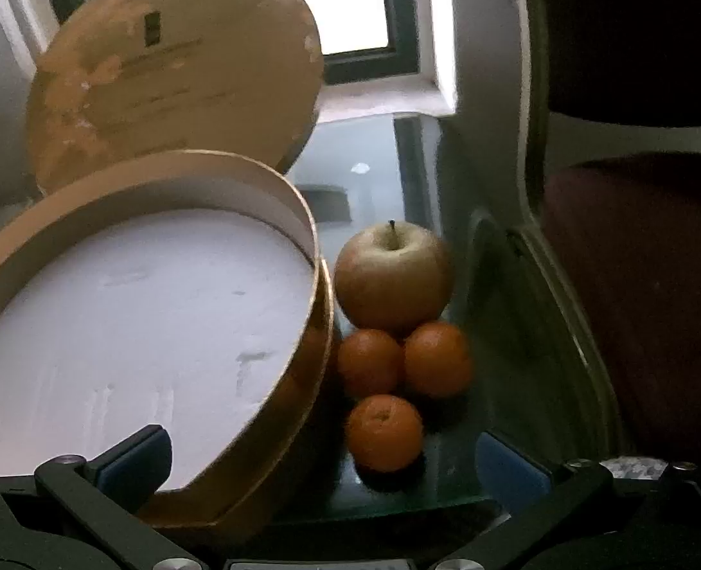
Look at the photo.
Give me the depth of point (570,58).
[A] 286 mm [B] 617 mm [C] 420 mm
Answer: C
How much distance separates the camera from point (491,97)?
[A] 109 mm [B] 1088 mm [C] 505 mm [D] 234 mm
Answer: C
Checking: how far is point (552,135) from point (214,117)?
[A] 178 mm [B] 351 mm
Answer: B
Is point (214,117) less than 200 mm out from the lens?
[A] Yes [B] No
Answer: B
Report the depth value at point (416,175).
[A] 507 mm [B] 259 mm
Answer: A
